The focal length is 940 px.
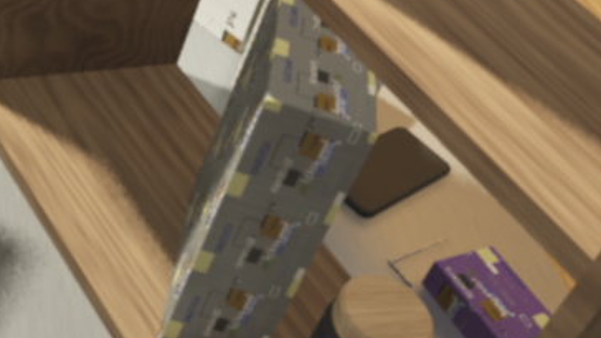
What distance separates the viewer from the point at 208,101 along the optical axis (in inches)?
32.59

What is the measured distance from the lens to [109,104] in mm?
755

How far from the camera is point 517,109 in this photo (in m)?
0.40

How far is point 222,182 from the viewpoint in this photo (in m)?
0.54

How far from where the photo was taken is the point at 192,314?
566 millimetres

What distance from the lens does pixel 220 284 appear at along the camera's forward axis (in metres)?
0.55

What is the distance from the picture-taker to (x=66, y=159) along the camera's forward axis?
2.267 ft

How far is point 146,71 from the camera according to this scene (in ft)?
2.64

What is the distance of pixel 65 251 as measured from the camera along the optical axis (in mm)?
632

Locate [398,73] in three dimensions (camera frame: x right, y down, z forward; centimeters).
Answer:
(4.1, -4.0, 38.7)
